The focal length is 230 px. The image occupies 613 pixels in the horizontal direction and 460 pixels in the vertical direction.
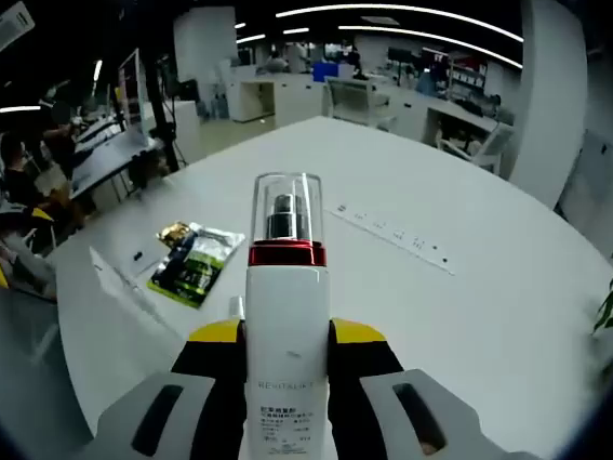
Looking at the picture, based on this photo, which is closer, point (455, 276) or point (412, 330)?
point (412, 330)

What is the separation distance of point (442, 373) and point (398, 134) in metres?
2.21

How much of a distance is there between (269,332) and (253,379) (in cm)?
2.5

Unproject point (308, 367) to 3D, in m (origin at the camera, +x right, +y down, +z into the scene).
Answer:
(0.002, 0.060, 0.087)

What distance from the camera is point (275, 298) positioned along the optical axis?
9.4 centimetres

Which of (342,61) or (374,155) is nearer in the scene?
(374,155)

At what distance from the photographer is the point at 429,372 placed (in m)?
0.22

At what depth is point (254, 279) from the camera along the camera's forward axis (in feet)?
0.32

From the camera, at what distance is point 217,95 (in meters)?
3.43

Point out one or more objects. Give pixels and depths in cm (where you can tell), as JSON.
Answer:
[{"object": "long white strip", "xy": [390, 236], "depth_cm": 40.2}, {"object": "round white counter", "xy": [488, 306]}, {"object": "green sachet pack", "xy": [194, 263], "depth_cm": 34.5}, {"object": "white pump bottle", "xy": [287, 327], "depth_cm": 9.1}]

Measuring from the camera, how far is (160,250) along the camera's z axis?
0.37m

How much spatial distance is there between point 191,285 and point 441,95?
3.54 meters

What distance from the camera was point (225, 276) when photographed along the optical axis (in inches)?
13.17

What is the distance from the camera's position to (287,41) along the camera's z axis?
4.25 m

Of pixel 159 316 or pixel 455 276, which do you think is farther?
pixel 455 276

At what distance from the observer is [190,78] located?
10.653 feet

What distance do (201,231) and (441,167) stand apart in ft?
2.35

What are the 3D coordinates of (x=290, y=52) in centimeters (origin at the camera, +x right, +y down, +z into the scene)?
(-26.8, -378.7, 383.2)
